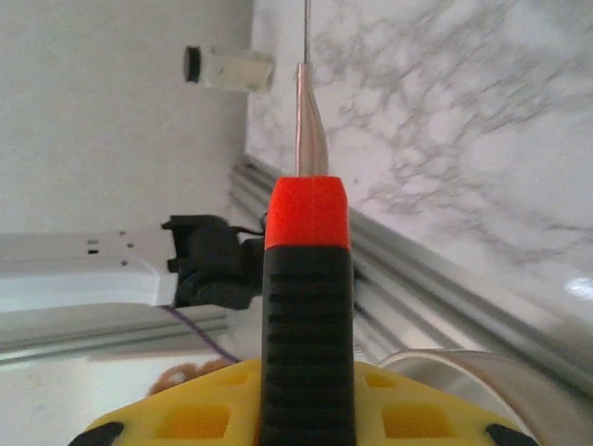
Would you say the spot at pixel column 328, row 305 sits under 20cm away from the camera? Answer yes or no.
Answer:
yes
From where this photo was taken, how far away is the spot at pixel column 271, row 183, in centimetres?
Answer:
56.4
Next, the distance between the spot at pixel column 328, row 305 and the spot at pixel column 26, row 64. I need it in centimetres.
Answer:
64.9
